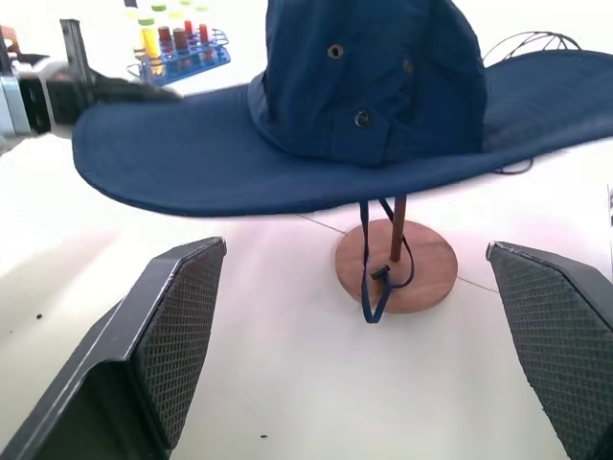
What's the camera's distance to the point at 568,312? Report lengths in cm. Approx. 7.2 centimetres.
How do the point at 540,281 and the point at 54,299 compare, which is closer to the camera? The point at 540,281.
For this photo, is the point at 153,407 or the point at 72,65 closer to the camera? The point at 153,407.
Need depth of the point at 58,97 from the camera. Report lengths in cm. Approx. 32.4 centimetres.
